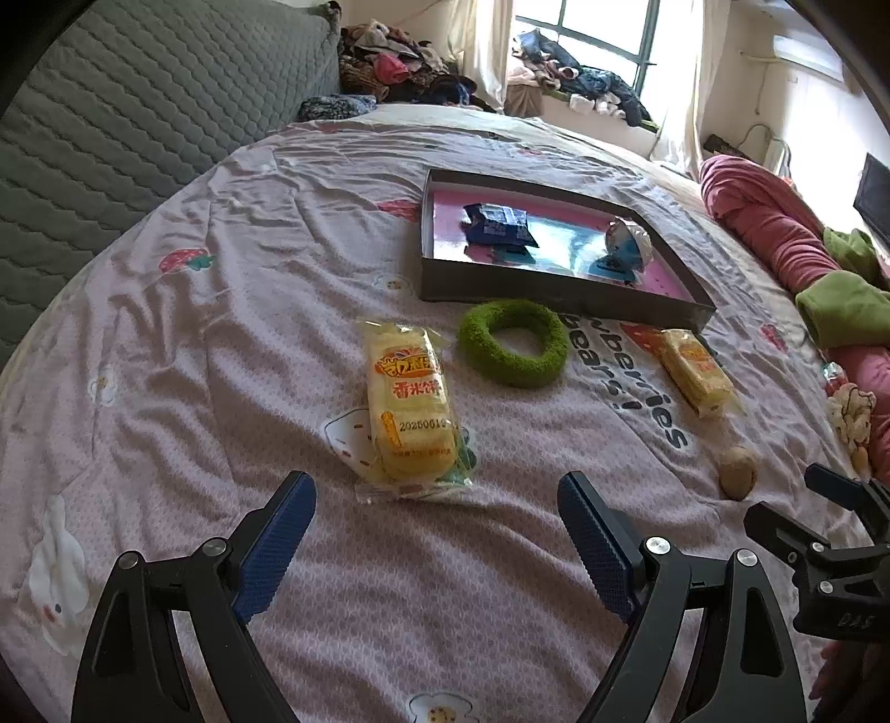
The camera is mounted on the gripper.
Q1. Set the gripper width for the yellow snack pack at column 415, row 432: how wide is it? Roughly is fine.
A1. Maybe 4 centimetres.

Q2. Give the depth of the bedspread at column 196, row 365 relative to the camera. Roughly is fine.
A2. Roughly 18 centimetres from the viewpoint.

